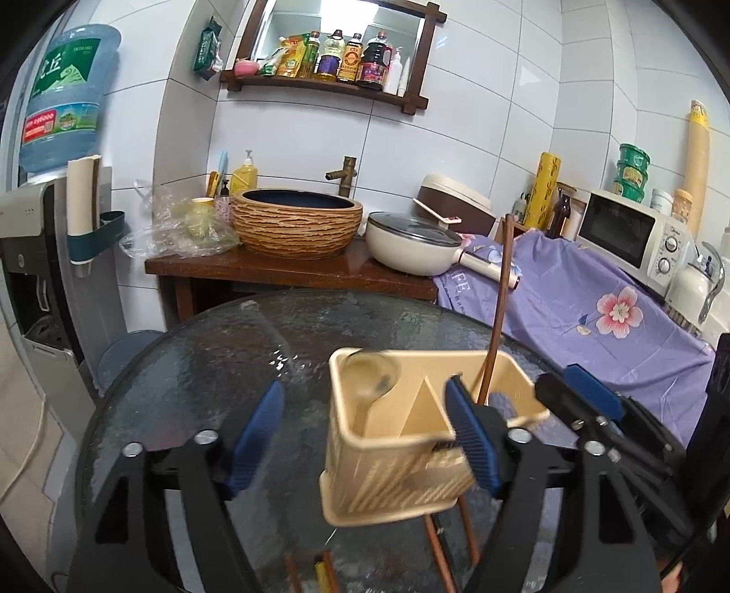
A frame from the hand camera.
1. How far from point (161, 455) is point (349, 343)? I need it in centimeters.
39.0
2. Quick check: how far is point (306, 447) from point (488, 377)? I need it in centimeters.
19.5
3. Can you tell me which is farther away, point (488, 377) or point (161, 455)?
point (488, 377)
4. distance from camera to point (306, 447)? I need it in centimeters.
26.6
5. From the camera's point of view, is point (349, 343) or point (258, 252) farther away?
point (258, 252)
